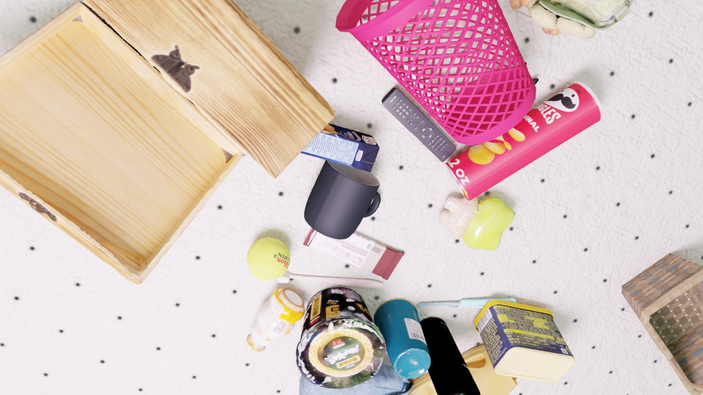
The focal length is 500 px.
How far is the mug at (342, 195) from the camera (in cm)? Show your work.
Endpoints: (358, 169), (327, 236)
Actual span ≈ 10.9 cm
Span in the image = sqrt((358 - 327)^2 + (236 - 169)^2) = 74 px
Distance from the camera = focal length * actual span / span in the image = 500 * 10.9 / 74 = 73.6 cm
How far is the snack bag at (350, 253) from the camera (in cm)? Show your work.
Endpoints: (310, 230), (396, 266)
Actual span ≈ 14.9 cm
Span in the image = sqrt((396 - 310)^2 + (266 - 230)^2) = 93 px
Distance from the camera = focal length * actual span / span in the image = 500 * 14.9 / 93 = 80.1 cm
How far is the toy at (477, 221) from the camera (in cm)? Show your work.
Endpoints: (440, 217), (515, 217)
Actual span ≈ 11.8 cm
Span in the image = 515 - 440 = 75 px
Distance from the camera = focal length * actual span / span in the image = 500 * 11.8 / 75 = 78.7 cm
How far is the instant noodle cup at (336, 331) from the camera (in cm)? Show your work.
Endpoints: (341, 286), (341, 388)
Actual span ≈ 16.3 cm
Span in the image = 388 - 286 = 102 px
Distance from the camera = focal length * actual span / span in the image = 500 * 16.3 / 102 = 79.9 cm
